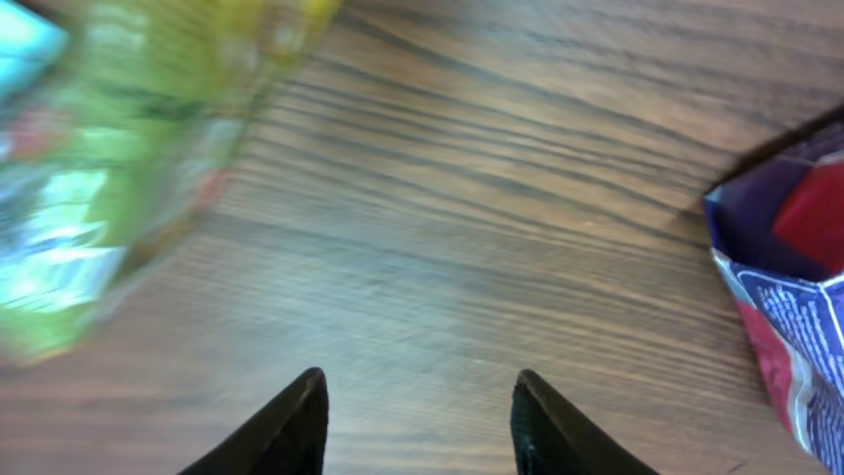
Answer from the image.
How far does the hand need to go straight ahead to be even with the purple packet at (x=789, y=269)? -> It's 2.6cm.
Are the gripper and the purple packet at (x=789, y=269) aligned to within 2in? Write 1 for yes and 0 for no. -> 0
